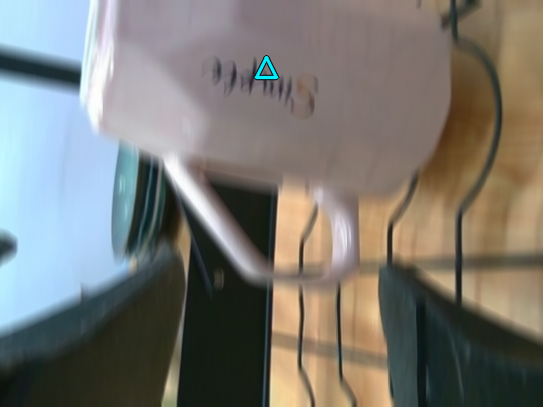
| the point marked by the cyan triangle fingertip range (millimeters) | 60 |
